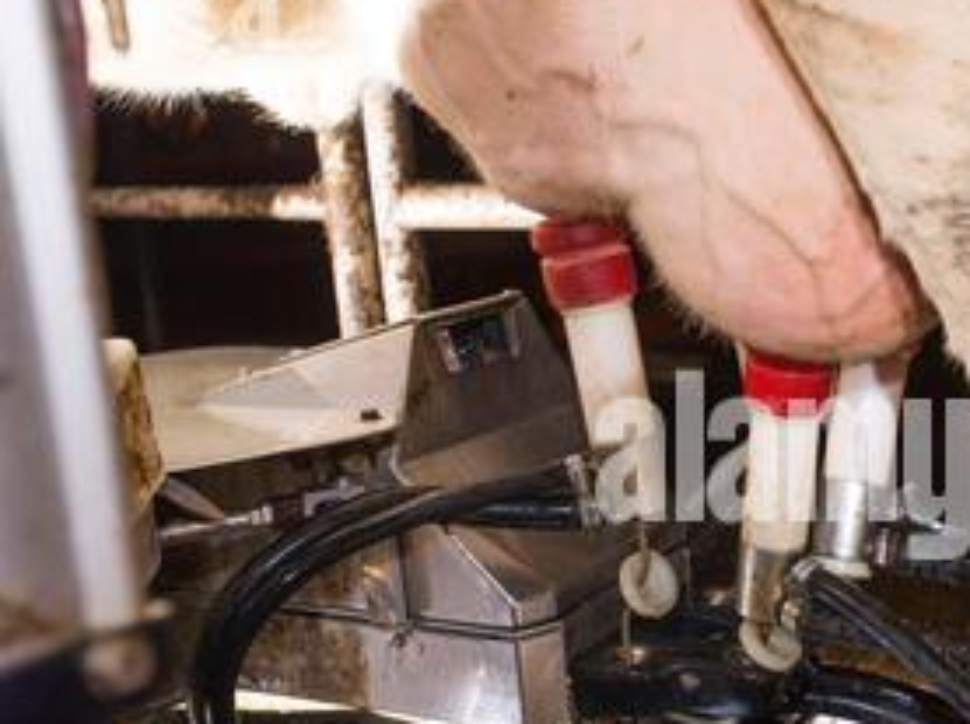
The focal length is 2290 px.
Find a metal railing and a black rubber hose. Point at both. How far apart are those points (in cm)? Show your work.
Metal railing: pixel (348, 211), depth: about 258.5 cm
Black rubber hose: pixel (292, 578), depth: about 186.8 cm
Gap in the image plane: about 40.3 cm
Depth gap = 258.5 - 186.8 = 71.7 cm
Distance = sqrt(gap in the image plane^2 + depth gap^2) = sqrt(40.3^2 + 71.7^2) = 82.2 cm
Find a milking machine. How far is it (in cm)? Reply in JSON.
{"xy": [597, 582], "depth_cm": 207.8}
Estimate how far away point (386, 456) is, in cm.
208.3
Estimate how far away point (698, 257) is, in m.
1.77
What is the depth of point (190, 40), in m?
2.31
